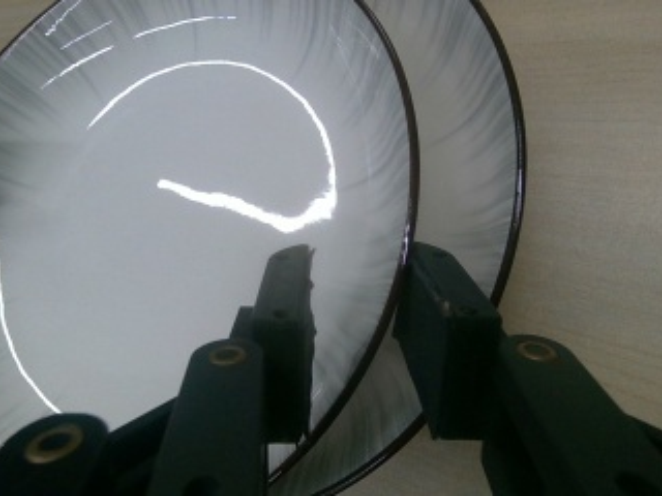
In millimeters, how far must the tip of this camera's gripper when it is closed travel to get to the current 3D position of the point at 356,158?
37

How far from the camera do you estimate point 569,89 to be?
0.451 feet

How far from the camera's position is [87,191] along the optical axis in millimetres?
183

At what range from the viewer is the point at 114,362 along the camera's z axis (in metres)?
0.170

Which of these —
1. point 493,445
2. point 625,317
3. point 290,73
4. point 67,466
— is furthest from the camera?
point 290,73

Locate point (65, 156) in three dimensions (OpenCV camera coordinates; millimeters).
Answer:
(-112, -39, 185)

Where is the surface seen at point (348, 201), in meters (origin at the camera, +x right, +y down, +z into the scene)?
(0.005, -0.013, 0.131)

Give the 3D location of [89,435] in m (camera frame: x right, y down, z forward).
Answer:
(-0.028, 0.022, 0.051)

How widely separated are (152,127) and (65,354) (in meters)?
0.097

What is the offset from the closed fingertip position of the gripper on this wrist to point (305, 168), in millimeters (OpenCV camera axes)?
(-14, -33, 36)

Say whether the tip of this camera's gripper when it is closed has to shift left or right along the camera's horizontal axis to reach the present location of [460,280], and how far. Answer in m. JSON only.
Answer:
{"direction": "right", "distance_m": 0.018}

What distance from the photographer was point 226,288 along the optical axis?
0.158 metres

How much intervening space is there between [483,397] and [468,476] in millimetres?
70

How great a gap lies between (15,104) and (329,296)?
0.153 meters

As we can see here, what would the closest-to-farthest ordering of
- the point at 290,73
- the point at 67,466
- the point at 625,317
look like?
the point at 67,466 < the point at 625,317 < the point at 290,73

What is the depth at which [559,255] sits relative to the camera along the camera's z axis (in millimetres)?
130

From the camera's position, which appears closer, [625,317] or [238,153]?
[625,317]

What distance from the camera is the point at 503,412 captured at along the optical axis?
6.6 cm

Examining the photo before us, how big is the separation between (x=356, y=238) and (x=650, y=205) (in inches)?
3.13

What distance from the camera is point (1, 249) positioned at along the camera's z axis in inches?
7.12

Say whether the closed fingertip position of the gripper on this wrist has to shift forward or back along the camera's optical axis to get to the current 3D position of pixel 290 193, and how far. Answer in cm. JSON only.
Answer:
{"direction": "forward", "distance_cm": 3.6}

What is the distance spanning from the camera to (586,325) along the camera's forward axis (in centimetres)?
12.4

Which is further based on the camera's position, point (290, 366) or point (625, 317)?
point (625, 317)

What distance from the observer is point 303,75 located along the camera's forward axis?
0.514 ft

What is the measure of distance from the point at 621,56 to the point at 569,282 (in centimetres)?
6.8

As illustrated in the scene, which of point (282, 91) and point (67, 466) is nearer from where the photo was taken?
point (67, 466)

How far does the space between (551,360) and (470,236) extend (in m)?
0.052
